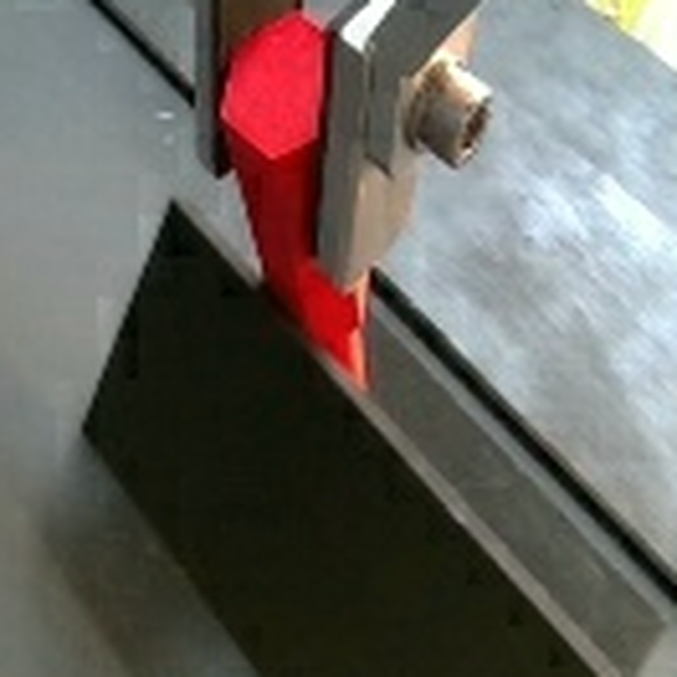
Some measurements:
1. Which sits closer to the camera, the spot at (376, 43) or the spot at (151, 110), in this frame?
The spot at (376, 43) and the spot at (151, 110) differ in depth, and the closer of them is the spot at (376, 43).
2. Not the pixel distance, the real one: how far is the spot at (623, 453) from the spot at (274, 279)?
The distance from the spot at (623, 453) to the spot at (274, 279) is 260 mm.
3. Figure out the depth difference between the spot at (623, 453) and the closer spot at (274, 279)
From the viewpoint, the spot at (623, 453) is farther than the spot at (274, 279) by approximately 216 mm.
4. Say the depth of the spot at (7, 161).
Judging by eye, the spot at (7, 161) is 259 mm from the camera.
